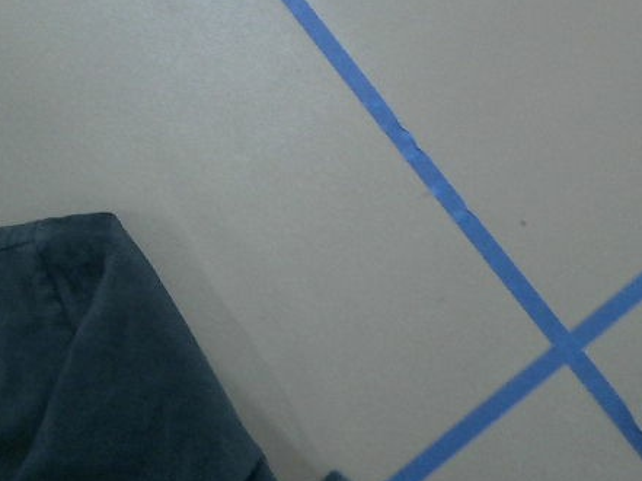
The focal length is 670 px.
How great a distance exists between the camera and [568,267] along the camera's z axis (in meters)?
0.322

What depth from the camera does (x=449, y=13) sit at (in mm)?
338

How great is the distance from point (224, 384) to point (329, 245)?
0.081 meters

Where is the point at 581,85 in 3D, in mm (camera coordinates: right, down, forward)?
(130, -77, 333)

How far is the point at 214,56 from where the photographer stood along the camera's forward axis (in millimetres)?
335

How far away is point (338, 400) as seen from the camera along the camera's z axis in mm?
315

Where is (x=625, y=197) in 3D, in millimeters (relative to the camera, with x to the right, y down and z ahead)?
(147, -21, 326)

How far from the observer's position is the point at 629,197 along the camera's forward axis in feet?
1.070

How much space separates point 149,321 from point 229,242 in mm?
53

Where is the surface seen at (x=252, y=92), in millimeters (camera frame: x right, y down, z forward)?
(-34, -74, 333)

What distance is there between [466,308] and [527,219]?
0.053 meters

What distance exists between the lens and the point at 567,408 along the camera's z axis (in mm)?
314

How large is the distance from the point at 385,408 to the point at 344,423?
20mm

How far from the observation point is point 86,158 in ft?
1.077

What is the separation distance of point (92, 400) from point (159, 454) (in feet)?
0.124

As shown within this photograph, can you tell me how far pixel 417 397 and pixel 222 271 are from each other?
10.8 cm

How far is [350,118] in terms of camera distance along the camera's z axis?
0.331m

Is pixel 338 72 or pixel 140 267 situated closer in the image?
pixel 140 267

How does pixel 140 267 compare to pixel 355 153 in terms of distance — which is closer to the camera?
pixel 140 267

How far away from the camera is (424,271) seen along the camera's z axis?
0.322 m
